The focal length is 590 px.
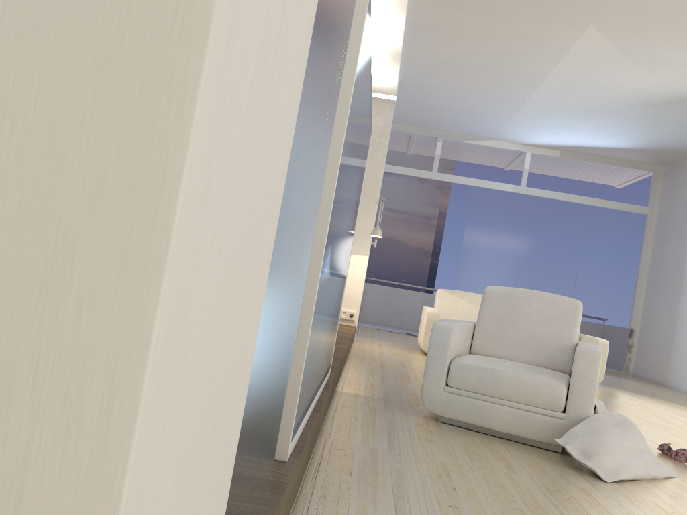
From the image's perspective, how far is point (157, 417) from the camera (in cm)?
39

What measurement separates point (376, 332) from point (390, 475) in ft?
23.7

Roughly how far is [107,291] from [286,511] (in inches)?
55.0

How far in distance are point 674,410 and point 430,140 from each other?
622cm

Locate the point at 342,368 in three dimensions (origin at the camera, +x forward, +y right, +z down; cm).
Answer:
(457, -1, 85)

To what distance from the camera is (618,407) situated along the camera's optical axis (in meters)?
5.47

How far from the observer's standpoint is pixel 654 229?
10.1 m

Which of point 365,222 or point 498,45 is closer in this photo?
point 498,45

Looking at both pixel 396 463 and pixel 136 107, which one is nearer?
pixel 136 107

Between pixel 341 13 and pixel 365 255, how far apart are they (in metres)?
6.06

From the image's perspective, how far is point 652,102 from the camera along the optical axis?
7459 millimetres

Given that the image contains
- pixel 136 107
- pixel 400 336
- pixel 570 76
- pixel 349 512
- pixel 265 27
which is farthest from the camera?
pixel 400 336

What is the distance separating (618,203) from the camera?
10.2 m

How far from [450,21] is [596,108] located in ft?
9.49

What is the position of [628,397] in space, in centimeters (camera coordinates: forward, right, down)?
(649, 311, 153)

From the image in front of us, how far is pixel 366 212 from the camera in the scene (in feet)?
25.5

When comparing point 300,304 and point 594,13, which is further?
point 594,13

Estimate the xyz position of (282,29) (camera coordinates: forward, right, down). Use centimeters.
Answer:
(56, -6, -22)

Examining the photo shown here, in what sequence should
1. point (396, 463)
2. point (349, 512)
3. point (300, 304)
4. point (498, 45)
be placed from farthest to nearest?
point (498, 45) > point (396, 463) > point (349, 512) > point (300, 304)

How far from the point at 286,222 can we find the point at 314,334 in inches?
15.7

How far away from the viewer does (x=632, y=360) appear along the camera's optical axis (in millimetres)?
10007

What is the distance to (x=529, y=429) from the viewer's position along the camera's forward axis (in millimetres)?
3180

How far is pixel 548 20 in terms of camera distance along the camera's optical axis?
19.2 ft
